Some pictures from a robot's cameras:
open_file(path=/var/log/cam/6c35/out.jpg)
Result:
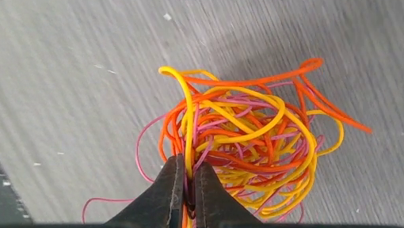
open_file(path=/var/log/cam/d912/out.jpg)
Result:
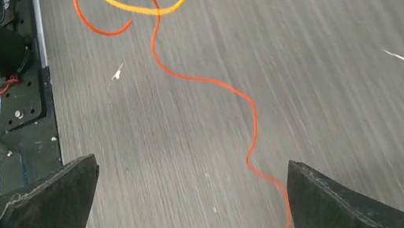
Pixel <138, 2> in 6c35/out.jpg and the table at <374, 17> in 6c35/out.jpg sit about 0.127 meters from each other.
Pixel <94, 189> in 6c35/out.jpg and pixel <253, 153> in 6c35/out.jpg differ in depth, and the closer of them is pixel <253, 153> in 6c35/out.jpg.
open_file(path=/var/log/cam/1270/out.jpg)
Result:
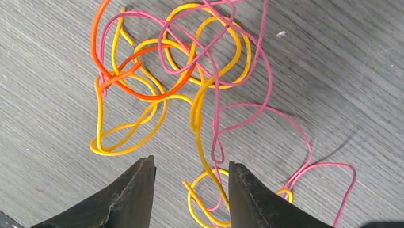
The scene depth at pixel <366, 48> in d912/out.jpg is 0.314 meters.
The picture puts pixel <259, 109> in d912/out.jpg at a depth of 0.337 meters.
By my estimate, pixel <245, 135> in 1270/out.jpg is 0.188 meters from the camera.
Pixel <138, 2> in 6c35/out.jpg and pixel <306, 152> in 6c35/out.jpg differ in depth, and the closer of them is pixel <306, 152> in 6c35/out.jpg.
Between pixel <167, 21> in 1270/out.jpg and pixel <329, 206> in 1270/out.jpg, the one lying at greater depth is pixel <329, 206> in 1270/out.jpg.
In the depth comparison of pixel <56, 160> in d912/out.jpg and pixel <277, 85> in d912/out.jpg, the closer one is pixel <277, 85> in d912/out.jpg.
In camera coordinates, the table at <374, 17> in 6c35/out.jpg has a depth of 0.175 meters.
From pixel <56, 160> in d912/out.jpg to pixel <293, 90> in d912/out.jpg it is 0.291 meters.
